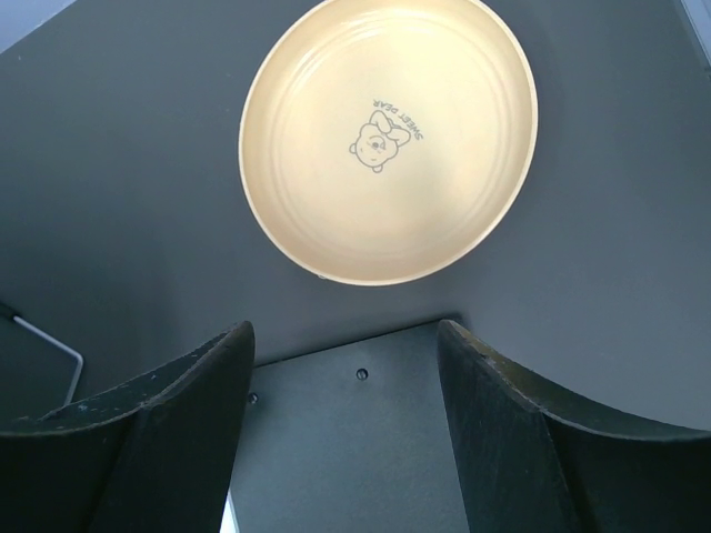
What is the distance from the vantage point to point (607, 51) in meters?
0.262

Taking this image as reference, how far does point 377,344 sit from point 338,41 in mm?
211

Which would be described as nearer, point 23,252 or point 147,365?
point 147,365

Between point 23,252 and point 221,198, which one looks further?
point 23,252

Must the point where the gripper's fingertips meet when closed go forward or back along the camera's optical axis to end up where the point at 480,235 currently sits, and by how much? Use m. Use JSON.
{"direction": "forward", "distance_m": 0.104}

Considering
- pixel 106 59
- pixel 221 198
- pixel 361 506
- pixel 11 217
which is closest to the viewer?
pixel 361 506

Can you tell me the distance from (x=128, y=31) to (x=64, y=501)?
444 millimetres

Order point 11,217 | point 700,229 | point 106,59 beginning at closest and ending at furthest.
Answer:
point 700,229 → point 106,59 → point 11,217

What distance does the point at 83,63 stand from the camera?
403 millimetres

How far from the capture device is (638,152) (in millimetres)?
255

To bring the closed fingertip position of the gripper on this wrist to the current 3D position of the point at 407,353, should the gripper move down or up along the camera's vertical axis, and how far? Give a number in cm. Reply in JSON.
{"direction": "down", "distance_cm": 3.5}

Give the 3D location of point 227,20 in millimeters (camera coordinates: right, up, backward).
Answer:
(-105, 204, -353)

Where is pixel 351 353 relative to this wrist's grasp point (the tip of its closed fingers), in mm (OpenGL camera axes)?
(1, -37, -152)

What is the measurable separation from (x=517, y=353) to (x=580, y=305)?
0.156 feet

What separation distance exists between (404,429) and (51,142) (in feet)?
1.362

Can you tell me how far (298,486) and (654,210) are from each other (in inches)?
11.48

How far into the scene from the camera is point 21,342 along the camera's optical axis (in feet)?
1.349

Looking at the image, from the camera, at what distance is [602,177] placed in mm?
260

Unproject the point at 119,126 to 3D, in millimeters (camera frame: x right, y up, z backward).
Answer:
(-211, 129, -386)

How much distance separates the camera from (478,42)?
0.268 meters

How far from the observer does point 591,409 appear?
0.077 meters

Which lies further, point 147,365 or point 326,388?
point 147,365

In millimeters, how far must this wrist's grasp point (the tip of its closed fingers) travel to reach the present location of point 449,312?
152

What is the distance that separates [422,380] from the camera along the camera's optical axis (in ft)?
0.934

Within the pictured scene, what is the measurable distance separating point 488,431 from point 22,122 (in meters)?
0.521

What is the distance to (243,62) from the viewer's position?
1.135ft

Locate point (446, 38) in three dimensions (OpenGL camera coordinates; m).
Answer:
(0.058, 0.149, -0.278)
